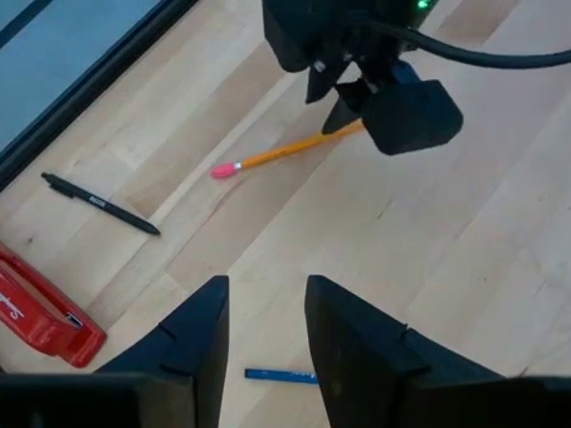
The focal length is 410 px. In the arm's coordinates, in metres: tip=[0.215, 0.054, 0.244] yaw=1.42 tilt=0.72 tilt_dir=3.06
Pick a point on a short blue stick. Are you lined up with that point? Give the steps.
Short blue stick: at (279, 375)
Spot straight below the gripper: (261, 360)
Offset right in the picture: about 0.015 m
Offset up in the picture: about -0.013 m
Picture right, in the arm's axes = (cos(yaw), sin(yaw)) = (cos(1.42), sin(1.42)) = (0.150, 0.989)
Picture up, in the arm's axes = (-sin(yaw), cos(yaw)) = (-0.989, 0.150)
Move = offset right * picture right + offset up * picture up = 0.015 * (0.150, 0.989) + (-0.013) * (-0.989, 0.150) = (0.015, 0.013) m
Goal = tip + move = (0.215, 0.054) + (0.015, 0.013) = (0.230, 0.067) m
Length of the move = sqrt(0.015^2 + 0.013^2) = 0.01985 m
Lined up (within 0.02 m)? 0.01985 < 0.02, so yes
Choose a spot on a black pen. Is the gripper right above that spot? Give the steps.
Black pen: at (102, 205)
Spot straight below the gripper: (261, 360)
Offset right in the picture: about -0.154 m
Offset up in the picture: about 0.149 m
Picture right, in the arm's axes = (cos(yaw), sin(yaw)) = (cos(1.42), sin(1.42)) = (0.150, 0.989)
Picture up, in the arm's axes = (-sin(yaw), cos(yaw)) = (-0.989, 0.150)
Move = offset right * picture right + offset up * picture up = -0.154 * (0.150, 0.989) + 0.149 * (-0.989, 0.150) = (-0.170, -0.130) m
Goal = tip + move = (0.215, 0.054) + (-0.170, -0.130) = (0.045, -0.076) m
Length of the move = sqrt((-0.170)^2 + (-0.130)^2) = 0.214 m
Lined up (within 0.02 m)? 0.214 >= 0.02, so no
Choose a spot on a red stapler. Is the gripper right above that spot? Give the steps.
Red stapler: at (13, 296)
Spot straight below the gripper: (261, 360)
Offset right in the picture: about -0.201 m
Offset up in the picture: about 0.047 m
Picture right, in the arm's axes = (cos(yaw), sin(yaw)) = (cos(1.42), sin(1.42)) = (0.150, 0.989)
Picture up, in the arm's axes = (-sin(yaw), cos(yaw)) = (-0.989, 0.150)
Move = offset right * picture right + offset up * picture up = -0.201 * (0.150, 0.989) + 0.047 * (-0.989, 0.150) = (-0.077, -0.192) m
Goal = tip + move = (0.215, 0.054) + (-0.077, -0.192) = (0.138, -0.138) m
Length of the move = sqrt((-0.077)^2 + (-0.192)^2) = 0.207 m
Lined up (within 0.02 m)? 0.207 >= 0.02, so no
